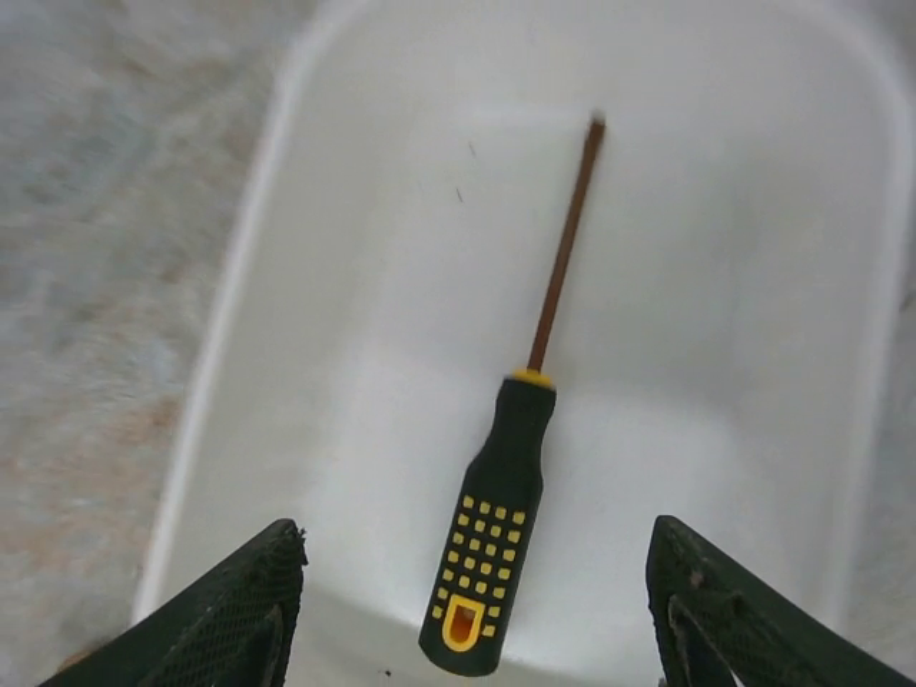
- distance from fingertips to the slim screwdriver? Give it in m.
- The gap is 0.089m.
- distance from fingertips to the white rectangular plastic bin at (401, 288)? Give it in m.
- The gap is 0.133m.
